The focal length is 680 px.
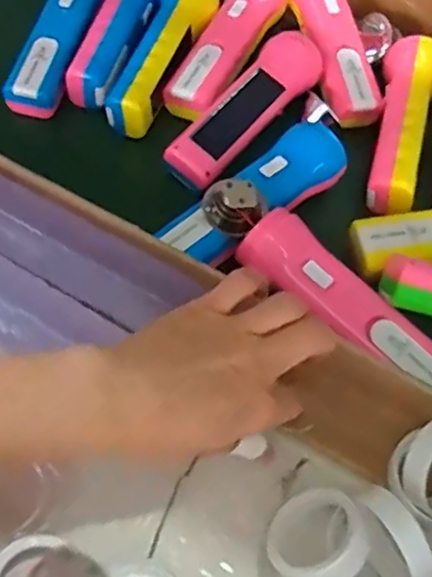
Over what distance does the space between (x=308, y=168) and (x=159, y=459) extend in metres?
0.24

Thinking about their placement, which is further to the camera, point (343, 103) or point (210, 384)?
point (343, 103)

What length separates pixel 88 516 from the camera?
0.40 metres

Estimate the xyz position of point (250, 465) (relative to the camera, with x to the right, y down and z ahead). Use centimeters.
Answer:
(2.0, 10.4, 41.8)

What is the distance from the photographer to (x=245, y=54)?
563 millimetres

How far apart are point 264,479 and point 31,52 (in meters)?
0.37

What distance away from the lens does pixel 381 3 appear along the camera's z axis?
621 millimetres

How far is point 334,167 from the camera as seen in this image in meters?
0.50

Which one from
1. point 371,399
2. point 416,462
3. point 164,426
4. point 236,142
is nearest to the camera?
point 164,426

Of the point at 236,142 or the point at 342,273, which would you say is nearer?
the point at 342,273

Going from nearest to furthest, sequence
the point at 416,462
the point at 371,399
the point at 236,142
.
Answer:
the point at 416,462 < the point at 371,399 < the point at 236,142

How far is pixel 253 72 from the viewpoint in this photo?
1.753ft

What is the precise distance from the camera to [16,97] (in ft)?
1.71

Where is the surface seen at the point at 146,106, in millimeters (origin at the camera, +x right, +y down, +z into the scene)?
(-54, -141, 516)

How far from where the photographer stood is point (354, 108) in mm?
543

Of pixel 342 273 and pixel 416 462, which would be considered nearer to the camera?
pixel 416 462

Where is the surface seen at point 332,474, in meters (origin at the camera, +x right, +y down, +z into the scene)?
(0.068, 0.108, 0.419)

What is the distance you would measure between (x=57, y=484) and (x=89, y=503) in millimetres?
21

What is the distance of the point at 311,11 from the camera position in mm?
578

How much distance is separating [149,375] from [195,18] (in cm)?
34.8

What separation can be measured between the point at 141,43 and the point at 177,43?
1.16 inches

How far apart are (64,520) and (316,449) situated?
0.15 metres

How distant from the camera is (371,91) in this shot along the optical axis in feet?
1.79
